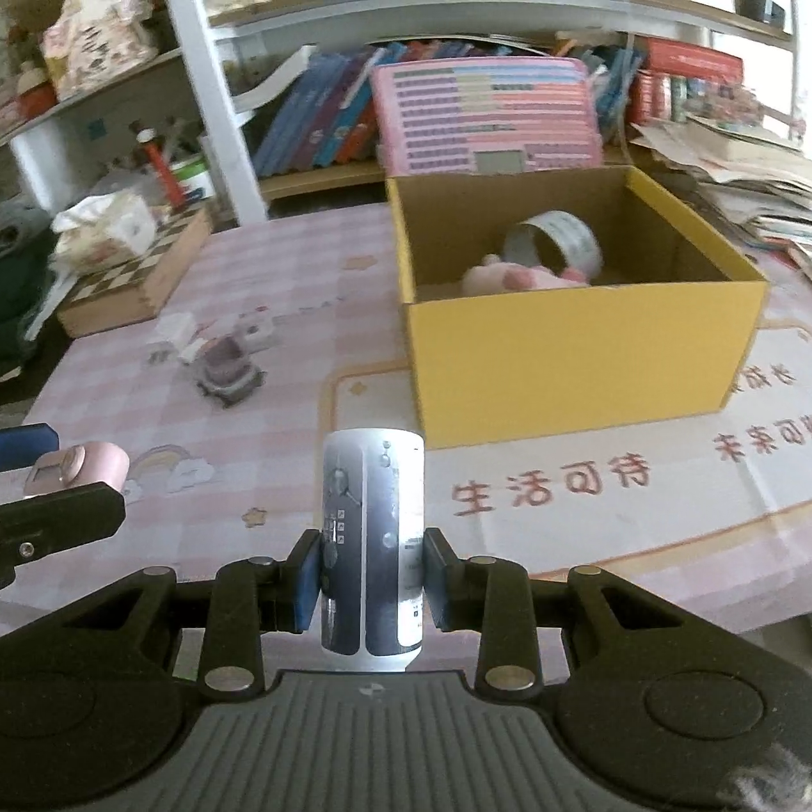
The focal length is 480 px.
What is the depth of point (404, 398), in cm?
36.4
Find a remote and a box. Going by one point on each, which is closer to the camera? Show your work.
Remote: at (372, 544), depth ≈ 12.0 cm
Box: at (583, 359), depth ≈ 26.2 cm
Compare the depths: 12.0 < 26.2
Closer to the camera: remote
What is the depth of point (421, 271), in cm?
45.1
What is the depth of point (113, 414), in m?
0.419
